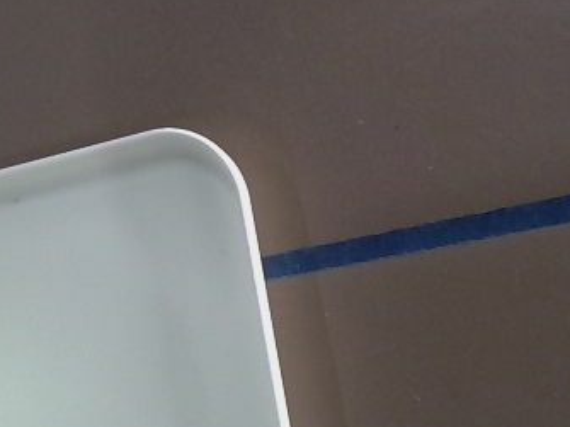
What distance separates the spot at pixel (495, 216) from the camera? 0.29 m
Tell me how far into the scene the spot at pixel (199, 390) sits, measured from the camera. 0.32 m
What distance separates the spot at pixel (303, 327) from the camera? 0.31 m
